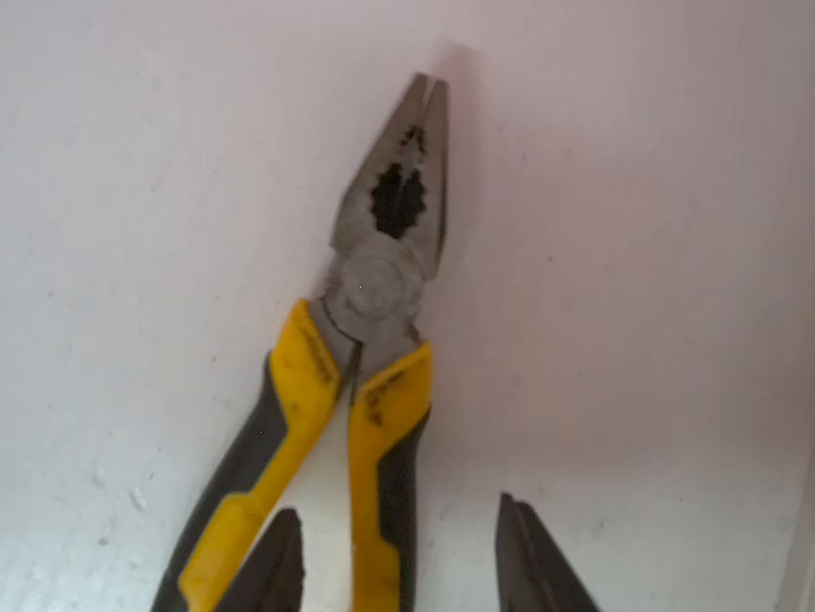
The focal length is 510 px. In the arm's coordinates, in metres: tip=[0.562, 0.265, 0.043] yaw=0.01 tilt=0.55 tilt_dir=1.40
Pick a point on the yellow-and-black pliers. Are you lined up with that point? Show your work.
Yellow-and-black pliers: pixel (381, 289)
Spot straight below the gripper: (410, 509)
Error right in the image ~ -0.007 m
Error up in the image ~ 0.042 m
Image right, in the arm's axes = (cos(yaw), sin(yaw)) = (cos(0.01), sin(0.01)) = (1.000, 0.010)
Image up, in the arm's axes = (-sin(yaw), cos(yaw)) = (-0.010, 1.000)
Move = error right * image right + error up * image up = -0.007 * (1.000, 0.010) + 0.042 * (-0.010, 1.000) = (-0.007, 0.042) m
Target = tip + move = (0.562, 0.265) + (-0.007, 0.042) = (0.555, 0.307) m
Distance to move = sqrt((-0.007)**2 + 0.042**2) = 0.043 m
Lined up (within 0.02 m)? 0.043 >= 0.02, so no
